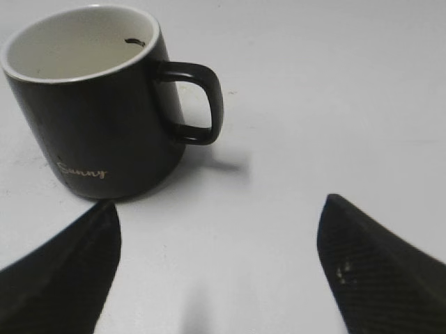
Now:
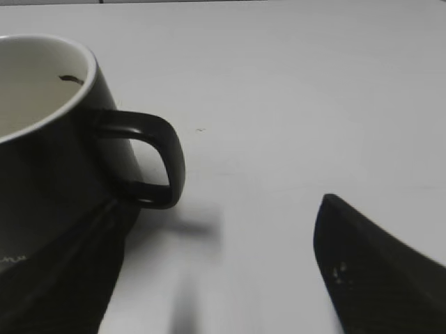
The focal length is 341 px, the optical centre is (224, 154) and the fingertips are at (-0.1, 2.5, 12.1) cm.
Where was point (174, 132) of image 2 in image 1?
[217, 80]
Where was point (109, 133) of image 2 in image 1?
[168, 78]
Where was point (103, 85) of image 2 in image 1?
[163, 44]
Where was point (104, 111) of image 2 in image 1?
[164, 62]
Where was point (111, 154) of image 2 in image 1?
[165, 100]
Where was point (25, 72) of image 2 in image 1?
[98, 36]
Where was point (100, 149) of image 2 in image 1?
[157, 94]
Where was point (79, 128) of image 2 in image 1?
[146, 74]
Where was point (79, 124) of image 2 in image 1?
[147, 71]
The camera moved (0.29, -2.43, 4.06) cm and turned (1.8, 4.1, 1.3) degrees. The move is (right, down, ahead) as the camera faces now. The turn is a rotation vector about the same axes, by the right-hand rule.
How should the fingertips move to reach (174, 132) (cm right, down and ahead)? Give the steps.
Match in image 1: (217, 80)
Lens distortion: small
Without the rotation = (217, 80) rotated by (-1.8, -4.1, -1.3) degrees = (191, 91)
Shift in y = 91 − 132 = -41 px
Pixels from centre = 91 − 154 = -63 px
Depth = (focal length × move down − pixels from centre × move ahead) ÷ shift = (341 × (-2.43) − (-63) × 4.06) ÷ (-41) = (-828.63 − (-255.78)) ÷ (-41) = -572.85 ÷ (-41) = 14.0 cm
Right of the camera = (x − centre x) × depth ÷ focal length = (174 − 224) × 14.0 ÷ 341 = -2.1 cm
Down from the camera = (y − centre y) × depth ÷ focal length = (132 − 154) × 14.0 ÷ 341 = -0.9 cm
From the fingertips = (right, down, depth) − fingertips = (-2.1, -0.9, 14.0) − (-0.1, 2.5, 12.1) = (-2.0, -3.4, 1.9) cm
Between the fingers? no
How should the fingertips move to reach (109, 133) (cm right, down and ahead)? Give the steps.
Match in image 1: (168, 78)
Lens distortion: small
Without the rotation = (168, 78) rotated by (-1.8, -4.1, -1.3) degrees = (141, 90)
Shift in y = 90 − 133 = -43 px
Pixels from centre = 90 − 154 = -64 px
Depth = (focal length × move down − pixels from centre × move ahead) ÷ shift = (341 × (-2.43) − (-64) × 4.06) ÷ (-43) = (-828.63 − (-259.84)) ÷ (-43) = -568.79 ÷ (-43) = 13.2 cm
Right of the camera = (x − centre x) × depth ÷ focal length = (109 − 224) × 13.2 ÷ 341 = -4.5 cm
Down from the camera = (y − centre y) × depth ÷ focal length = (133 − 154) × 13.2 ÷ 341 = -0.8 cm
From the fingertips = (right, down, depth) − fingertips = (-4.5, -0.8, 13.2) − (-0.1, 2.5, 12.1) = (-4.4, -3.3, 1.1) cm
Between the fingers? no
